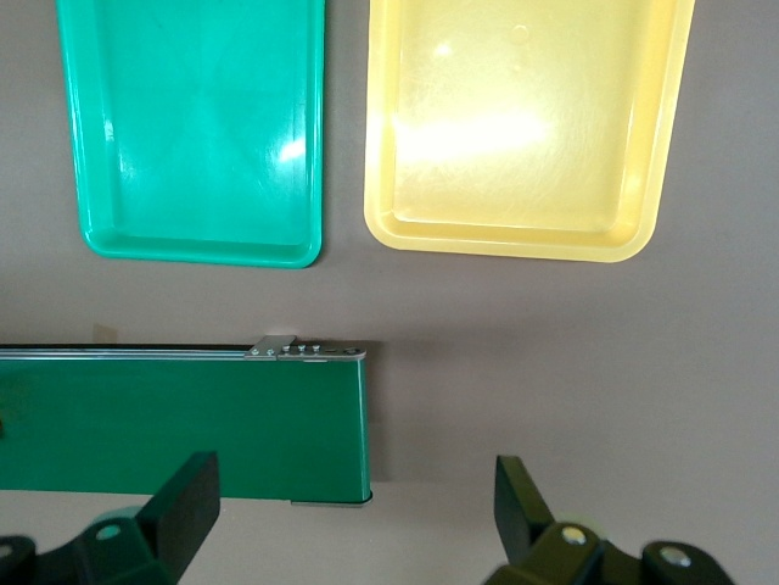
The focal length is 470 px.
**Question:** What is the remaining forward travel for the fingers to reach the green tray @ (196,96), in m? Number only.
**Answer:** 0.327

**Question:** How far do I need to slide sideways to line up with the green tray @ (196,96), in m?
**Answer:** left 0.180

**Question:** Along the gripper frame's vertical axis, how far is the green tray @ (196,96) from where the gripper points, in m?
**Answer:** up 0.219

